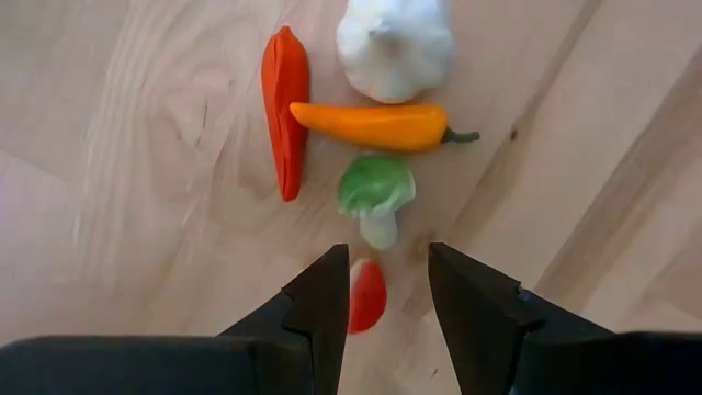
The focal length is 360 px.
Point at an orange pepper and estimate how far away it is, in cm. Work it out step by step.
Location: (374, 125)
Endpoints: (384, 106), (384, 148)
Size in the image = 148 − 106 = 42 px
True size ≈ 1.4 cm
Depth = focal length × true size ÷ size in the image = 360 × 1.4 ÷ 42 = 12.0 cm
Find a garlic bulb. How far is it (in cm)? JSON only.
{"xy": [396, 44], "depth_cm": 9.8}
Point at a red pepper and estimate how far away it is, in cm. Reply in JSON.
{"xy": [286, 108], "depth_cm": 11.7}
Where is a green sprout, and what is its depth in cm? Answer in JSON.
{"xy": [374, 192], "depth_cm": 11.5}
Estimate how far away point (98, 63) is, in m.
0.121
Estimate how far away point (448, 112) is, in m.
0.130
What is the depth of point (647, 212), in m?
0.144
